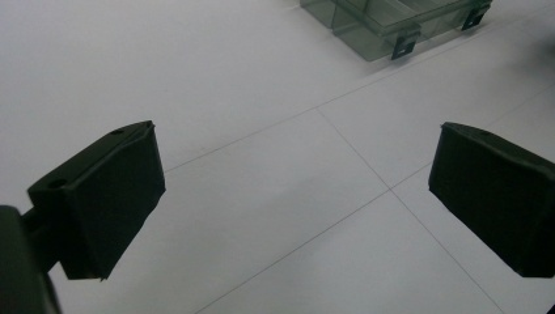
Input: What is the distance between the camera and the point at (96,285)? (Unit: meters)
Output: 0.155 meters
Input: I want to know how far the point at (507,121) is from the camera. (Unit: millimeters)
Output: 255 millimeters
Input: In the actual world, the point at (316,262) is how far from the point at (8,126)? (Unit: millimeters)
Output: 240 millimeters
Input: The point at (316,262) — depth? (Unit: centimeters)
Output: 17.2 centimeters
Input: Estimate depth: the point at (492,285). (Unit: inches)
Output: 6.8 inches
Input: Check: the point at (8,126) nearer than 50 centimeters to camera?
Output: Yes
